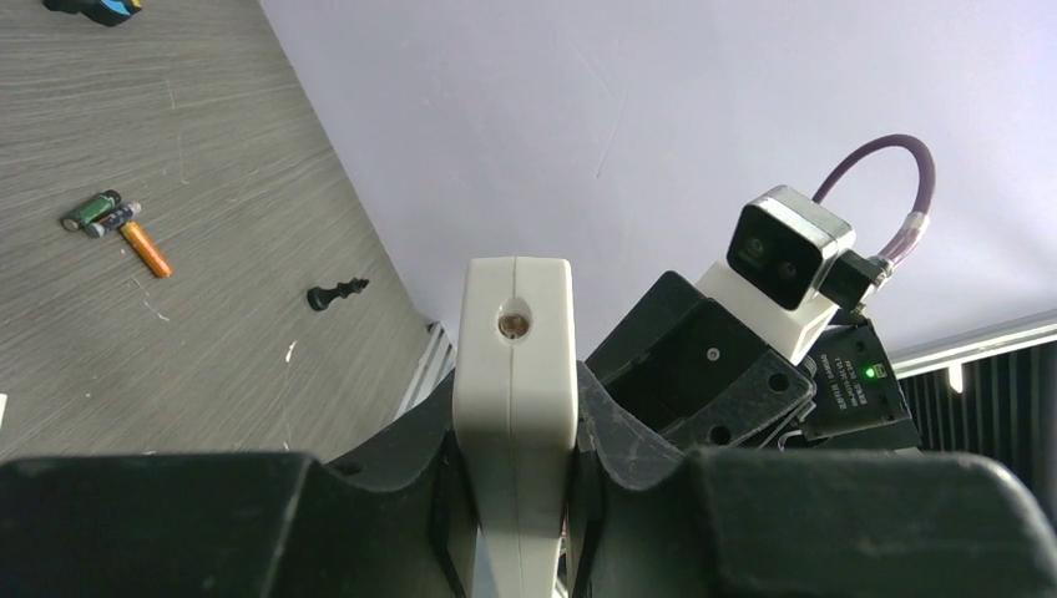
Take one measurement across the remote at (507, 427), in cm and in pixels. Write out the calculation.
True span ~ 1.9 cm
Edges: (454, 427), (576, 427)
Span in the image = 576 - 454 = 122 px
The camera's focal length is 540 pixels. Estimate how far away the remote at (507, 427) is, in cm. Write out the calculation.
Distance = focal length * true span / span in the image = 540 * 1.9 / 122 = 8.4 cm
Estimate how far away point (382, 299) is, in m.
0.702
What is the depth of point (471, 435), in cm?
8.4
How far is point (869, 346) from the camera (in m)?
0.275
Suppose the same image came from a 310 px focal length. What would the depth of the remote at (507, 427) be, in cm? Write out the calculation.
Distance = focal length * true span / span in the image = 310 * 1.9 / 122 = 4.8 cm
